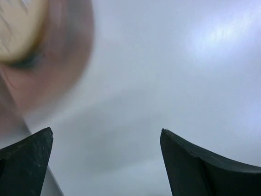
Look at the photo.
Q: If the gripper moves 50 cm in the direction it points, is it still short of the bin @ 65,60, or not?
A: No
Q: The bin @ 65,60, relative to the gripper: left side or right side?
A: left
